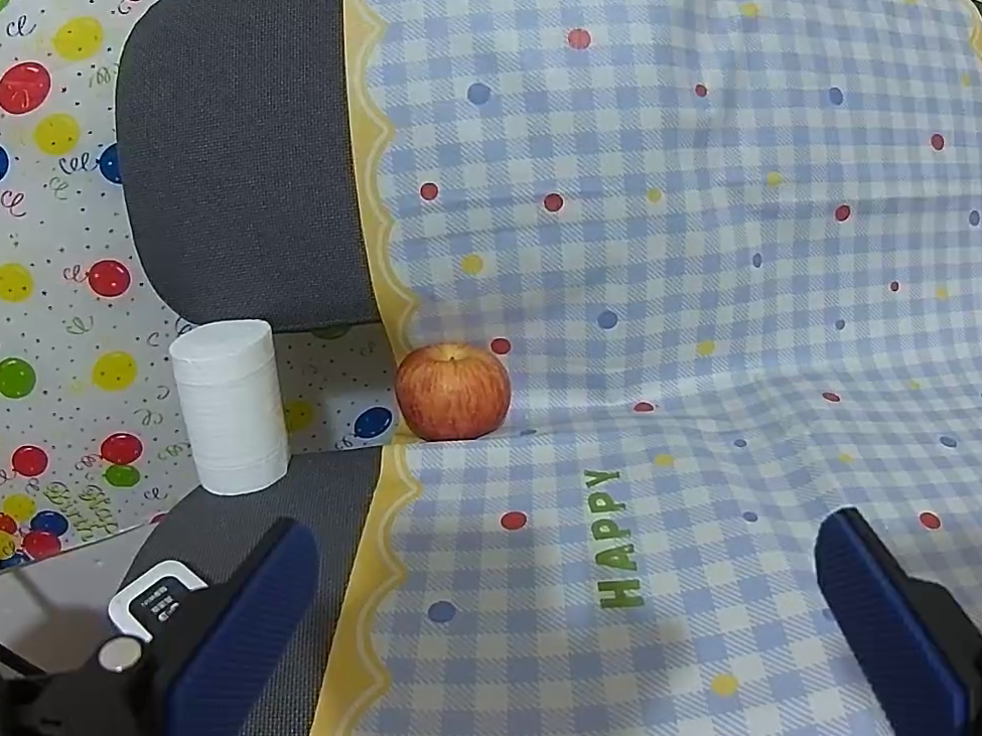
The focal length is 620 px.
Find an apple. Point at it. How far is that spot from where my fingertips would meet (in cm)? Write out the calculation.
Where the fingertips would meet: pixel (563, 515), depth ≈ 13.1 cm
Apple: pixel (454, 393), depth ≈ 41.9 cm
Ahead = object depth - fingertip depth = 41.9 - 13.1 = 28.8 cm
Right of the fingertips ≈ -7.5 cm
Down from the fingertips ≈ -0.8 cm
Total distance = sqrt(ahead^2 + right^2 + down^2) = sqrt(28.8^2 + (-7.5)^2 + (-0.8)^2) = 29.8 cm
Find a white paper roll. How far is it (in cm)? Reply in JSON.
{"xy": [233, 405], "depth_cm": 36.0}
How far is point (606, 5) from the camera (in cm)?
38.2
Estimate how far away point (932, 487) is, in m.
0.364
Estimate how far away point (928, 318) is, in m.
0.508
